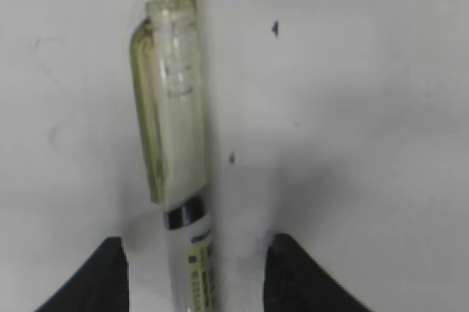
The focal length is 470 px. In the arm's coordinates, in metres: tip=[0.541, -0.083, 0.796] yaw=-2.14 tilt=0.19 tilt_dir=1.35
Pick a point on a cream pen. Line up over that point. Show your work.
Cream pen: at (178, 131)
Where the gripper would land: (194, 249)
Error right in the picture ~ -0.004 m
Error up in the picture ~ 0.033 m
Picture right, in the arm's axes = (cos(yaw), sin(yaw)) = (cos(-2.14), sin(-2.14)) = (-0.539, -0.842)
Picture up, in the arm's axes = (-sin(yaw), cos(yaw)) = (0.842, -0.539)
Move = error right * picture right + error up * picture up = -0.004 * (-0.539, -0.842) + 0.033 * (0.842, -0.539) = (0.030, -0.014) m
Goal = tip + move = (0.541, -0.083) + (0.030, -0.014) = (0.571, -0.097) m
Distance to move = sqrt(0.030**2 + (-0.014)**2) = 0.033 m
Lined up already (within 0.02 m)? 0.033 >= 0.02, so no
